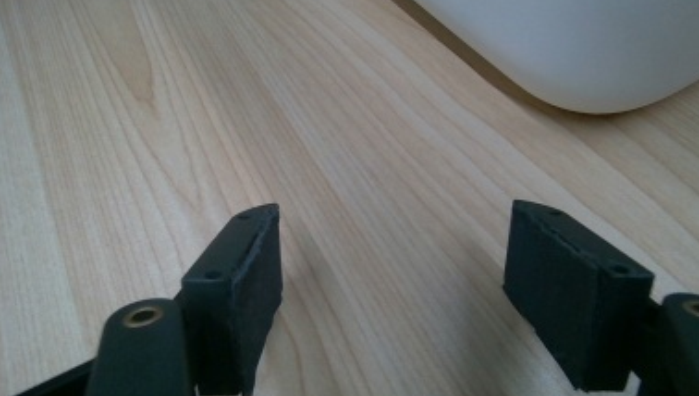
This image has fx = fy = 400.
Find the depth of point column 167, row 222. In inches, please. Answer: Maybe 4.7 inches.
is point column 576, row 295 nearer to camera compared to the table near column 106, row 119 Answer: Yep.
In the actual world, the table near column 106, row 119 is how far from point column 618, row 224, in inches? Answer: Best guess: 6.6 inches.
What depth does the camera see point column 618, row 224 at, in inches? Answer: Somewhere near 4.4 inches.
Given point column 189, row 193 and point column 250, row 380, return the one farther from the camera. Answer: Point column 189, row 193 is the farther one.
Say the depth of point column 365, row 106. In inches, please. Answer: The camera is 5.5 inches from point column 365, row 106.
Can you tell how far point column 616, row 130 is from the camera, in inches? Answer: The depth is 5.1 inches.
